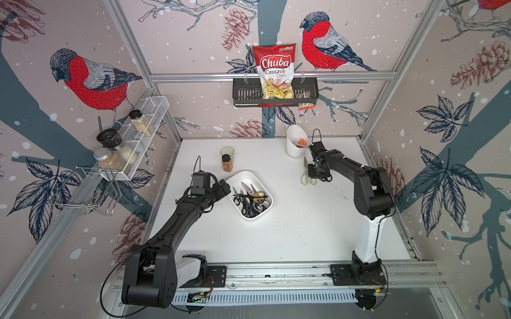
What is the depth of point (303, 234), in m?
0.859
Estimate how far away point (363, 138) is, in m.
1.249
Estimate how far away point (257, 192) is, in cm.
95.7
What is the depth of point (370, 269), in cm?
64.7
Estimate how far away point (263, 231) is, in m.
0.877
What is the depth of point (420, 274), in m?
0.760
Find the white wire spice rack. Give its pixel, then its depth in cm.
(136, 136), 80.6 cm
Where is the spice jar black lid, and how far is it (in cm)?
(140, 121), 74.4 cm
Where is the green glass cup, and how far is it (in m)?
(226, 150), 1.097 m
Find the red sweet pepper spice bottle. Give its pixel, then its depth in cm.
(227, 163), 101.4 cm
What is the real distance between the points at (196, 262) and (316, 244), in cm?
49.2
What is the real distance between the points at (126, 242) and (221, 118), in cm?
76.5
